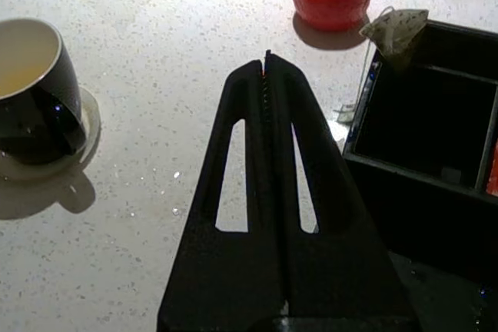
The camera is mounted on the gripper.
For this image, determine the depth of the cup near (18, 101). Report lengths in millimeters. about 335 mm
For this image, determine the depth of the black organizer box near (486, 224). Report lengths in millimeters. about 285 mm
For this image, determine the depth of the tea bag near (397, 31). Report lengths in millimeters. about 319 mm
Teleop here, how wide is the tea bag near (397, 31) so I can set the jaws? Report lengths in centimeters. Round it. about 4 cm
